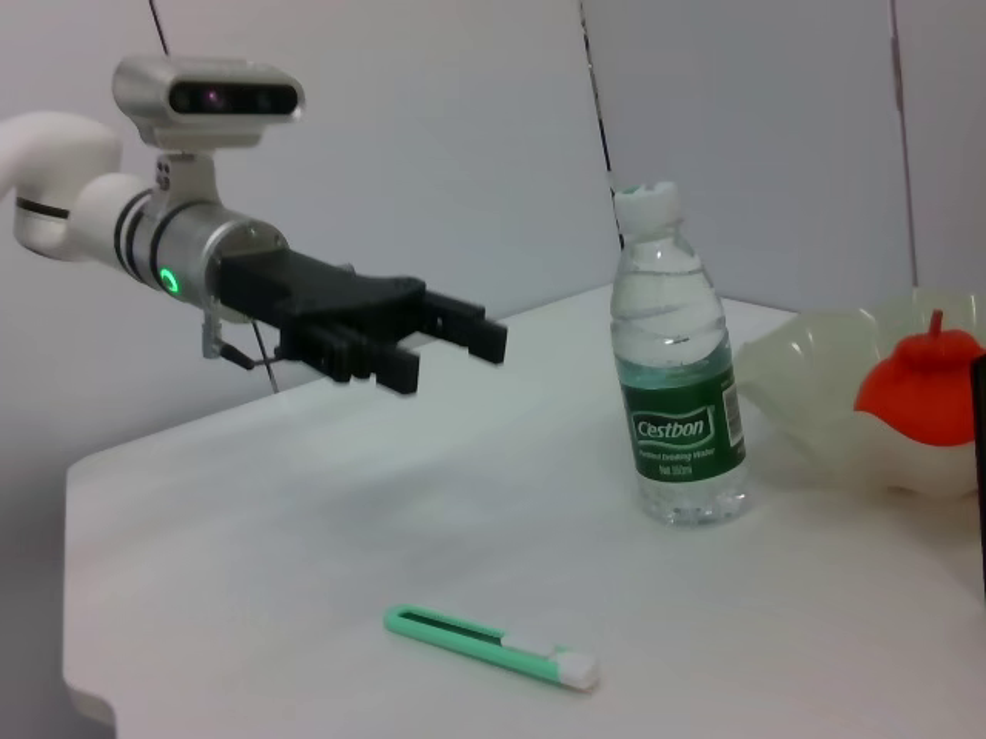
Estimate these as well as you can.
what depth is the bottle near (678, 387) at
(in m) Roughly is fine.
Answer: 0.47 meters
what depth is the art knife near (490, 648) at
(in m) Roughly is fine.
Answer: 0.42 meters
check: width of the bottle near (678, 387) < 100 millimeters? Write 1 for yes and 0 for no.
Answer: 1
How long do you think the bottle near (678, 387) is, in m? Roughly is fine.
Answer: 0.18 meters
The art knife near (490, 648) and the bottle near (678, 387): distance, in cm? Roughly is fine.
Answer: 16 centimeters
